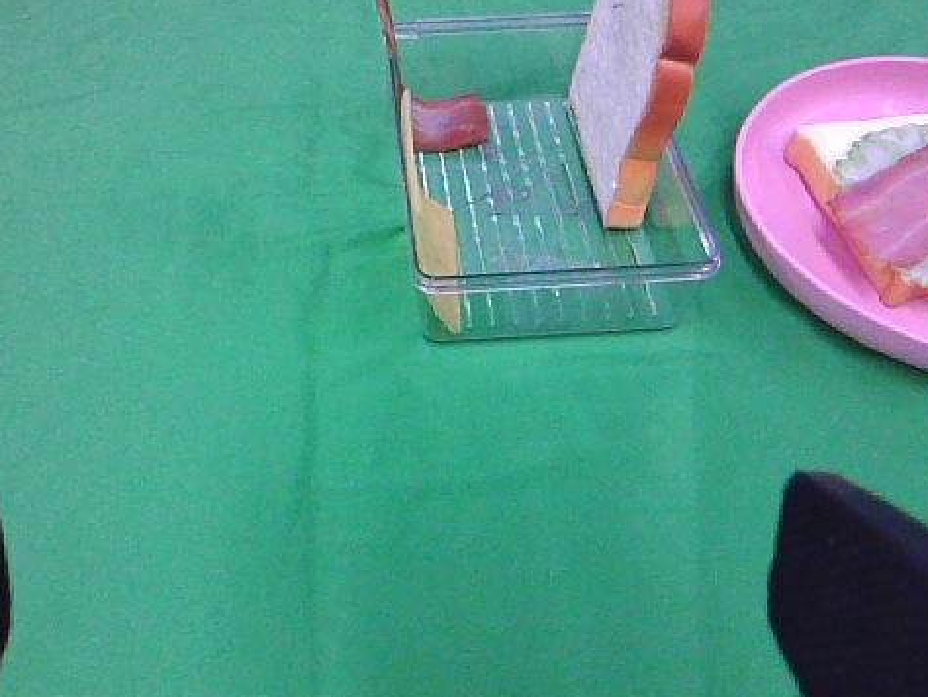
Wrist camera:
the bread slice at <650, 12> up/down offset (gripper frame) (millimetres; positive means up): 36
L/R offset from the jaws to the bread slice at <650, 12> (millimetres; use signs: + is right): 120
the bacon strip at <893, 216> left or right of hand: right
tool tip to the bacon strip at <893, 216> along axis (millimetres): 333
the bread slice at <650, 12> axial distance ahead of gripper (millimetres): 338
